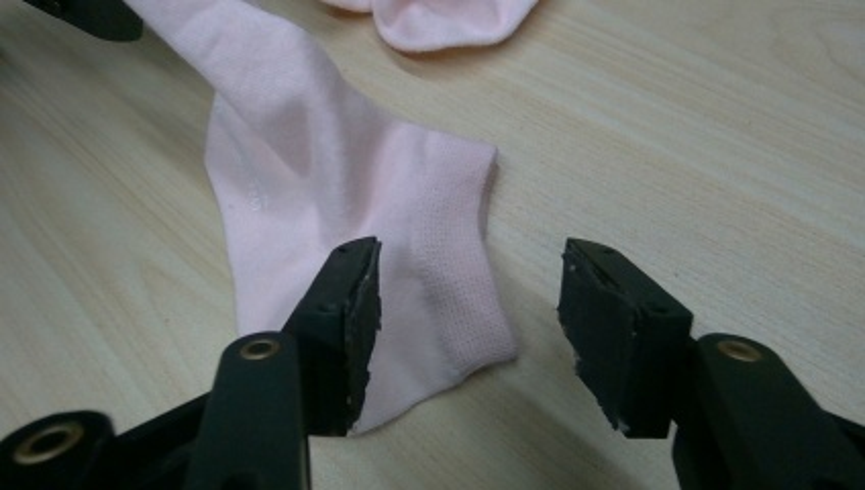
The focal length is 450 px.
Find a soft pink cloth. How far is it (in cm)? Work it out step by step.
Location: (331, 174)
Endpoints: (225, 223), (466, 141)
Size in pixels = sqrt((466 - 225)^2 + (223 - 141)^2) = 255 px
Physical size: about 8.2 cm
Distance from the camera = focal length * physical size / size in pixels = 450 * 8.2 / 255 = 14.5 cm
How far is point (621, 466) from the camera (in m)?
0.103
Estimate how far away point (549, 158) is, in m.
0.138
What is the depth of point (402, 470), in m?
0.109
